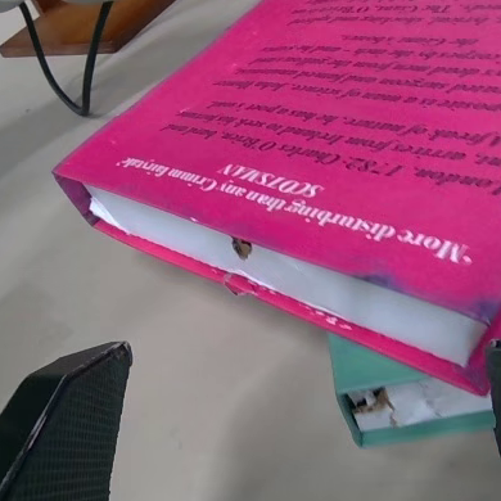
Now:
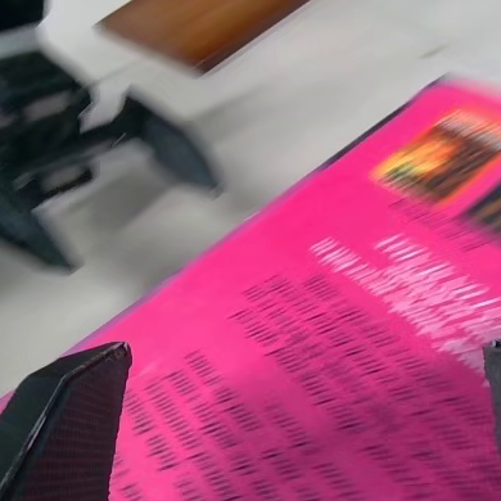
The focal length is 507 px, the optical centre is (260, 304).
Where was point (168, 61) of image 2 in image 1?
[82, 51]
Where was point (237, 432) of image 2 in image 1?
[288, 104]
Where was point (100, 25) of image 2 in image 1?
[3, 52]
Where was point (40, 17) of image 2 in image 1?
out of view
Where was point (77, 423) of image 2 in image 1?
on the gripper
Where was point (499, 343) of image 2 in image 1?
on the gripper
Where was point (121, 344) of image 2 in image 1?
on the gripper
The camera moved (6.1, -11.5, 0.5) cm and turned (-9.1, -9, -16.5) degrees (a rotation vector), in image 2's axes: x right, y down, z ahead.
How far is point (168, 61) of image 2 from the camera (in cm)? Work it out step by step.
Match in image 1: (82, 51)
Lens distortion: small
Without the rotation = (82, 51) rotated by (9.1, 9, 16.5) degrees = (248, -81)
Disparity in y = -81 - 61 = -142 px
Pixels from centre = -81 - 304 = -385 px
Depth = (focal length * move down - pixels from centre * move ahead) / disparity = (507 * (-11.5) - (-385) * 0.5) / (-142) = (-5830.5 - (-192.5)) / (-142) = -5638 / (-142) = 39.7 cm
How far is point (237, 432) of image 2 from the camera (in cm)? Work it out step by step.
Match in image 1: (288, 104)
Lens distortion: small
Without the rotation = (288, 104) rotated by (9.1, 9, 16.5) degrees = (449, 27)
Disparity in y = 27 - 432 = -405 px
Pixels from centre = 27 - 304 = -277 px
Depth = (focal length * move down - pixels from centre * move ahead) / disparity = (507 * (-11.5) - (-277) * 0.5) / (-405) = (-5830.5 - (-138.5)) / (-405) = -5692 / (-405) = 14.1 cm
